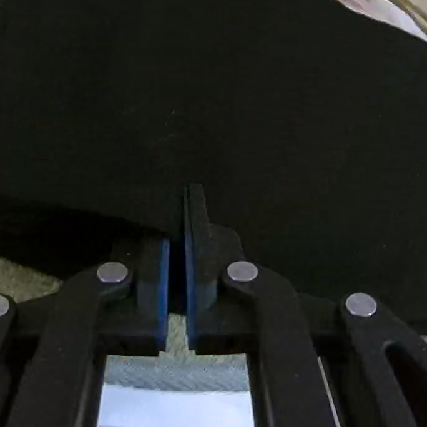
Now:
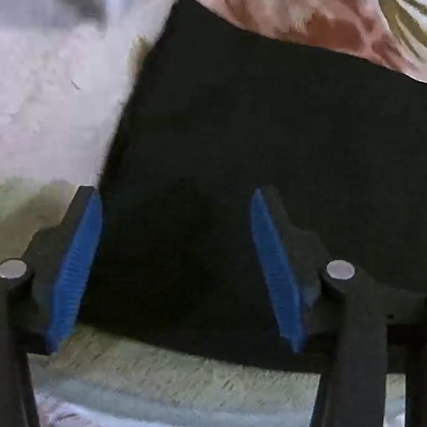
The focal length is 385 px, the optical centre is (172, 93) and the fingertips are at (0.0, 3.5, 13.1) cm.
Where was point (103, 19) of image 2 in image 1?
out of view
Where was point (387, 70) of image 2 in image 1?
out of view
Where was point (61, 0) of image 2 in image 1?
out of view
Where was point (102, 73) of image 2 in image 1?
out of view
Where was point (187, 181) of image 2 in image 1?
[60, 77]
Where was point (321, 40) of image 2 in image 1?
out of view
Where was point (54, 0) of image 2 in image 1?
out of view
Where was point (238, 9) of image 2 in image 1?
out of view
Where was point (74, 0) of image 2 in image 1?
out of view
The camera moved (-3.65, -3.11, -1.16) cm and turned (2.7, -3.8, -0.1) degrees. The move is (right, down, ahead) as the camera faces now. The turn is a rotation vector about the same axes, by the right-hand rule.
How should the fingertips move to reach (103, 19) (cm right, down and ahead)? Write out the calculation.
Same point in image 1: out of view, so can't triangulate
Depth by eye ≈ 14.2 cm
Right of the camera = (x - centre x) × depth / focal length = (103 - 172) × 14.2 / 385 = -2.5 cm
Down from the camera = (y - centre y) × depth / focal length = (19 - 93) × 14.2 / 385 = -2.7 cm
Offset = (right, down, depth) - fingertips = (-2.5, -2.7, 14.2) - (0.0, 3.5, 13.1) = (-2.5, -6.2, 1.1) cm
Would the fingertips close on that exact spot? no
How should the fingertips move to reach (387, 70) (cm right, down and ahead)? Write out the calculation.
Same point in image 1: out of view, so can't triangulate
Depth by eye ≈ 20.7 cm
Right of the camera ≈ 13.0 cm
Down from the camera ≈ -1.4 cm
Offset = (right, down, depth) - fingertips = (13.0, -1.4, 20.7) - (0.0, 3.5, 13.1) = (13.0, -4.9, 7.6) cm
Would the fingertips close on that exact spot? no
